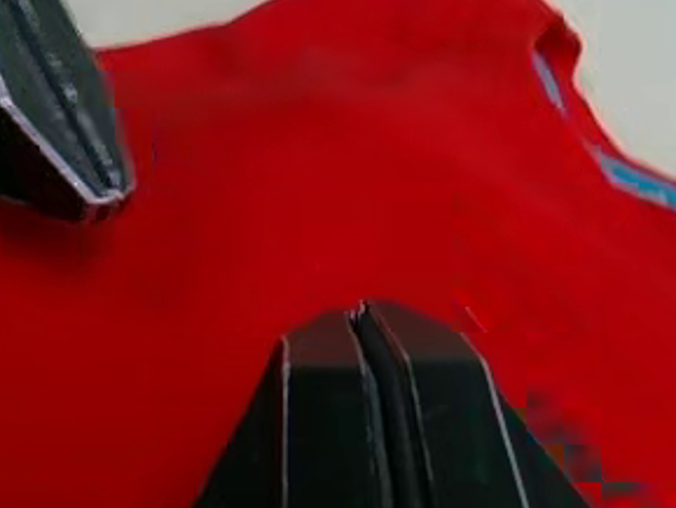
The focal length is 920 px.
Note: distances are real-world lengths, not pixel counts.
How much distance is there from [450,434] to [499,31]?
16.7 cm

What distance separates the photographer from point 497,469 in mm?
65

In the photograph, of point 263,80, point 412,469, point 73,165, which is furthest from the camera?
point 263,80

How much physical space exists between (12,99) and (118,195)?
0.019 meters

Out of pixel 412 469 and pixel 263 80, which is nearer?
pixel 412 469

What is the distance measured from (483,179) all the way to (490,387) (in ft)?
0.312

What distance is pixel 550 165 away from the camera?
0.183 meters

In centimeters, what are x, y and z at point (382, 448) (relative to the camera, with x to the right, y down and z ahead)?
(0.3, 1.4, 6.7)

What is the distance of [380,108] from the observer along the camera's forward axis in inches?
6.92

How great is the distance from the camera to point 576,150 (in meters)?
0.191

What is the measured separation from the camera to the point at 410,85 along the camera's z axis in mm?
191

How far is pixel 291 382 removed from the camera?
0.234 feet

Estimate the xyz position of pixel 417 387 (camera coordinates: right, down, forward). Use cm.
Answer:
(0.6, 1.0, 7.1)

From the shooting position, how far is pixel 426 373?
0.240 ft

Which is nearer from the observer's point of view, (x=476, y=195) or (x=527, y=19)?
(x=476, y=195)

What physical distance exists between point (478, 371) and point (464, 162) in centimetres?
9.7

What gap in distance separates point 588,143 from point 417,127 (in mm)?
46

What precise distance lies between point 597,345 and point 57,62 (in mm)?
88

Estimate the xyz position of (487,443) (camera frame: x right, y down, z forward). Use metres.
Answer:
(0.011, 0.014, 0.067)

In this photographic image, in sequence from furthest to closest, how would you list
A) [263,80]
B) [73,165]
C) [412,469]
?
[263,80]
[73,165]
[412,469]

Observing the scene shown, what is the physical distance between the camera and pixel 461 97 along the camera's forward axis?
194mm

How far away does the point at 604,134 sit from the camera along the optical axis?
0.710 feet

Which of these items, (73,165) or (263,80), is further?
(263,80)
